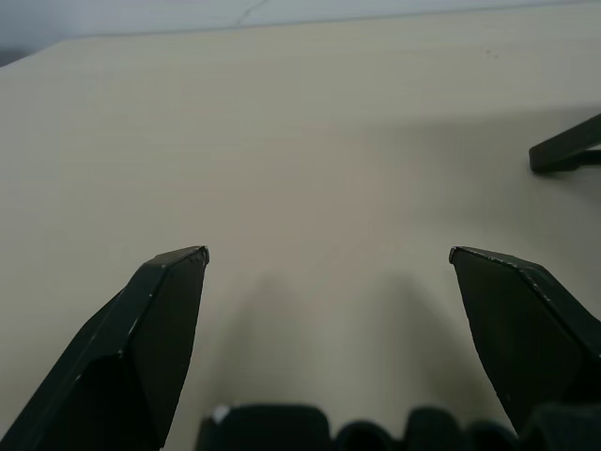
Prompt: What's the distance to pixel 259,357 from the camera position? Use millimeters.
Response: 108

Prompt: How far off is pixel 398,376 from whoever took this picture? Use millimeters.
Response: 101

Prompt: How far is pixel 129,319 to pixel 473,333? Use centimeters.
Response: 7.7

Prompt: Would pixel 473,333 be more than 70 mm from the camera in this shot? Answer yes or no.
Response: Yes

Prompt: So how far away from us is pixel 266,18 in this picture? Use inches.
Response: 18.0

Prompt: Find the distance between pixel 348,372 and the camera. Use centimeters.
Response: 10.4

